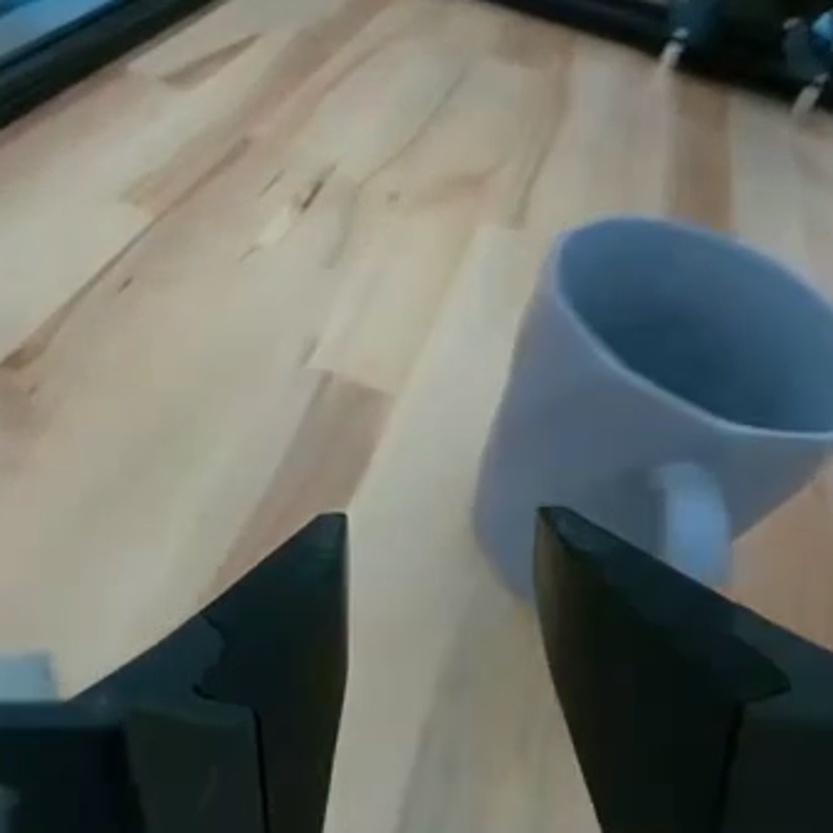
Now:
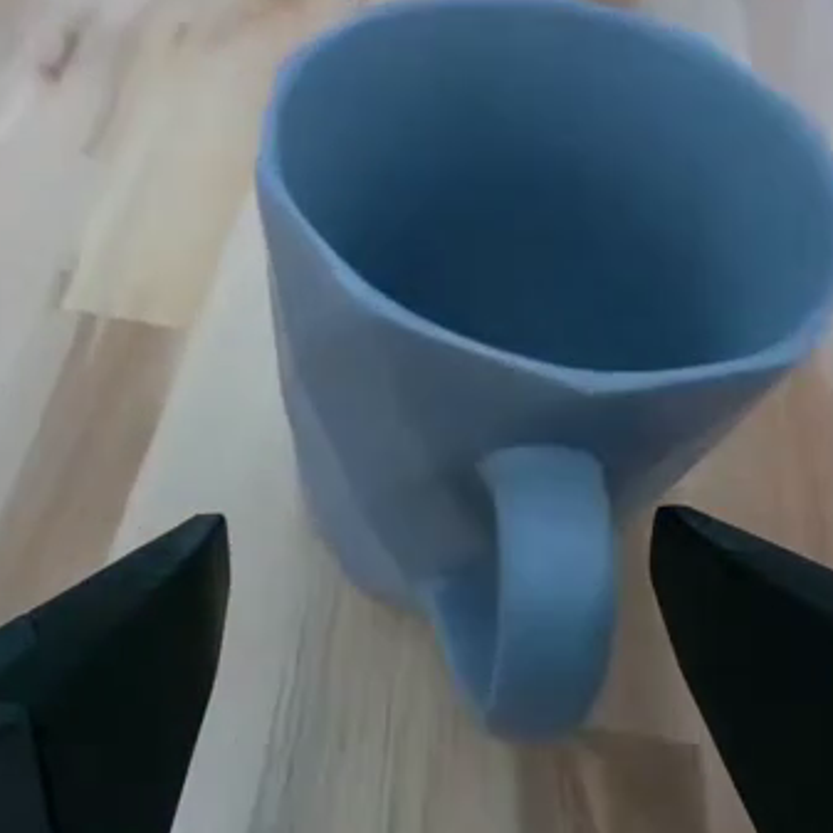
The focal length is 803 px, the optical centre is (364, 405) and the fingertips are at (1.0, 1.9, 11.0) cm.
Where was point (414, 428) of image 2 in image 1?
[616, 447]
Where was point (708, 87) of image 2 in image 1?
[794, 300]
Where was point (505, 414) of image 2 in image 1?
[668, 442]
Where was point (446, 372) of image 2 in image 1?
[638, 410]
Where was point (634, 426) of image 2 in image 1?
[741, 463]
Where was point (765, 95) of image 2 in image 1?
[826, 306]
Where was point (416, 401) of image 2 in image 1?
[615, 428]
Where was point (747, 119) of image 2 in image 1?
[817, 323]
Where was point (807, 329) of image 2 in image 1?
out of view
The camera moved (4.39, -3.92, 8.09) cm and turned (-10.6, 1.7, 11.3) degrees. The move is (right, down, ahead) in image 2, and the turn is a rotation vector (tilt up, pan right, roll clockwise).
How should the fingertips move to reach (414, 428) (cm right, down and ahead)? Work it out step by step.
Same point in image 1: (616, 447)
Lens distortion: small
Without the rotation = (616, 447) rotated by (10.6, -1.7, -11.3) degrees = (582, 251)
Parallax in y = 251 - 428 = -177 px
Pixels from centre = 251 - 405 = -154 px
Depth = (focal length × move down - pixels from centre × move ahead) / parallax = (803 × (-3.92) - (-154) × 8.09) / (-177) = (-3147.76 - (-1245.86)) / (-177) = -1901.9 / (-177) = 10.7 cm
Right of the camera = (x - centre x) × depth / focal length = (414 - 364) × 10.7 / 803 = 0.7 cm
Down from the camera = (y - centre y) × depth / focal length = (428 - 405) × 10.7 / 803 = 0.3 cm
Offset = (right, down, depth) - fingertips = (0.7, 0.3, 10.7) - (1.0, 1.9, 11.0) = (-0.3, -1.6, -0.3) cm
Between the fingers? maybe
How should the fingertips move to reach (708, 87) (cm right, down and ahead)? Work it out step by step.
Same point in image 1: (794, 300)
Lens distortion: small, but the parallax is too slight for a reliable depth
Estimated depth ≈ 13.3 cm
Right of the camera = (x - centre x) × depth / focal length = (708 - 364) × 13.3 / 803 = 5.7 cm
Down from the camera = (y - centre y) × depth / focal length = (87 - 405) × 13.3 / 803 = -5.3 cm
Offset = (right, down, depth) - fingertips = (5.7, -5.3, 13.3) - (1.0, 1.9, 11.0) = (4.7, -7.2, 2.3) cm
Between the fingers? no
